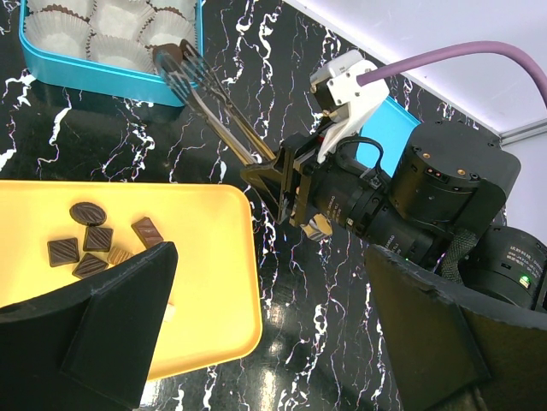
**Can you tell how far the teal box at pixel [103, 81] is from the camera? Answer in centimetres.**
37.2cm

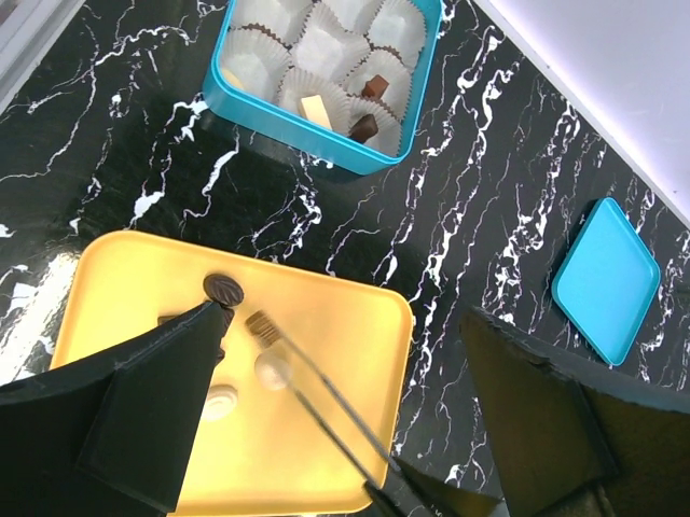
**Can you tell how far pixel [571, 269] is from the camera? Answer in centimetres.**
57.1cm

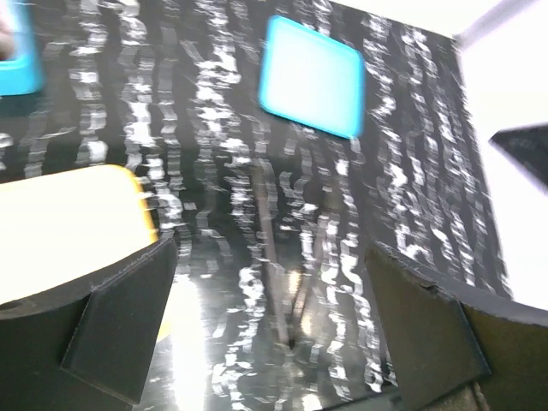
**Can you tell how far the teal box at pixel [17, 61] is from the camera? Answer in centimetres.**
35.4cm

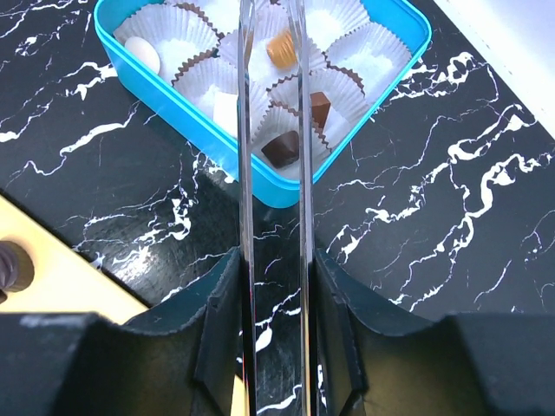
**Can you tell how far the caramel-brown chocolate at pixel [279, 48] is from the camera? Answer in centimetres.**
27.1cm

